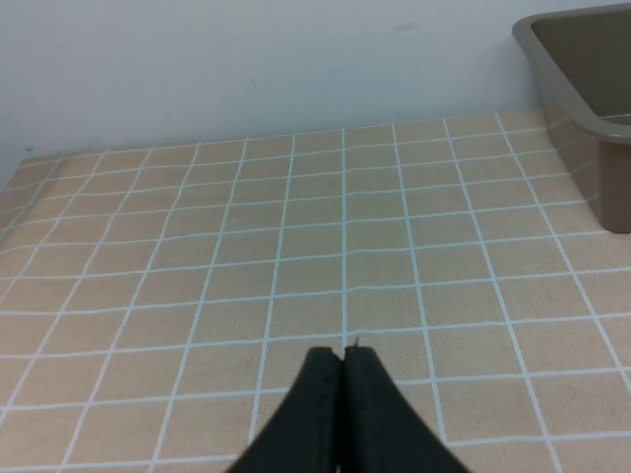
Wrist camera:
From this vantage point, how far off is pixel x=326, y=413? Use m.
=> 0.088 meters
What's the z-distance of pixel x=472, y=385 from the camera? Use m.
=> 0.306 meters
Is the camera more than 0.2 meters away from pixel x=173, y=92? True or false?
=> True
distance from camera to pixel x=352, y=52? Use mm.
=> 536 millimeters
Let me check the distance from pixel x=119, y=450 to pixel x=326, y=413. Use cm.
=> 25.2 centimeters
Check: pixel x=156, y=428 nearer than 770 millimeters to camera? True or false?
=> True
